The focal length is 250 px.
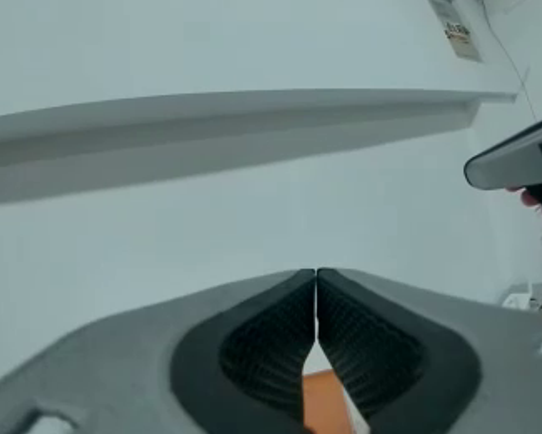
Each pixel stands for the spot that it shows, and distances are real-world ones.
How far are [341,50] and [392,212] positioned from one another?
61.5 cm

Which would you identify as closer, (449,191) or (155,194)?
(155,194)

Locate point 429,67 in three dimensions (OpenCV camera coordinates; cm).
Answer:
(66.1, -60.9, 79.3)

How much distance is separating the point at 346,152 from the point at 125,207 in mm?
700

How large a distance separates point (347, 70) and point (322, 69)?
0.094 meters

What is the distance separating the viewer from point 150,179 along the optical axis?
65.2 cm

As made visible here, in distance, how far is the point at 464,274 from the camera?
3.279ft

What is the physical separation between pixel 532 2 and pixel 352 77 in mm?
1911

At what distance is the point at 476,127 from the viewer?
1.098 metres

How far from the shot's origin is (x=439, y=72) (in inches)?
32.05

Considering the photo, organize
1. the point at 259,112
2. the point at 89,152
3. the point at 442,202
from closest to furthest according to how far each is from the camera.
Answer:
the point at 89,152
the point at 259,112
the point at 442,202

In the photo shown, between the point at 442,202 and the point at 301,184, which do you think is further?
the point at 442,202

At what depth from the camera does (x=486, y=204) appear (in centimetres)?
109.8

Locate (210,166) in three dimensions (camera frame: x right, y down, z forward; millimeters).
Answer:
(-171, -138, 699)

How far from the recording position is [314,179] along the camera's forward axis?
794 millimetres

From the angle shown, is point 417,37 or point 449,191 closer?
point 417,37

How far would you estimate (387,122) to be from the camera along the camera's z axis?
35.67 inches

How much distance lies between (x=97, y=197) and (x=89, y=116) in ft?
0.671

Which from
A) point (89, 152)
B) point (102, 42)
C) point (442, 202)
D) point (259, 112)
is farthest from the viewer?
point (442, 202)

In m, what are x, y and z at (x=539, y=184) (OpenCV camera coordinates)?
(0.180, -0.011, 0.114)

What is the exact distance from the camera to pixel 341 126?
836 millimetres

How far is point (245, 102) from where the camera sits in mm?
635

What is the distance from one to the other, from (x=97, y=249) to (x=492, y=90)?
6.297 feet
